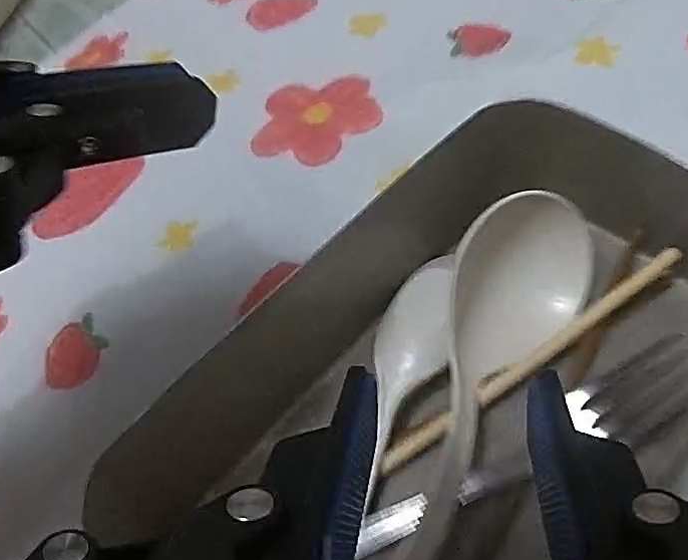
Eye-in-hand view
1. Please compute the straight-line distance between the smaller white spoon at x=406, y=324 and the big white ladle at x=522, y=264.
4 cm
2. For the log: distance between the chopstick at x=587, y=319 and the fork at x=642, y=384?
3 cm
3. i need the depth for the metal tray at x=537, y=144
21 cm
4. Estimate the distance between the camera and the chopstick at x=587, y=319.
19 cm
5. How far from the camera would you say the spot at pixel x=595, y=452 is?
9 cm
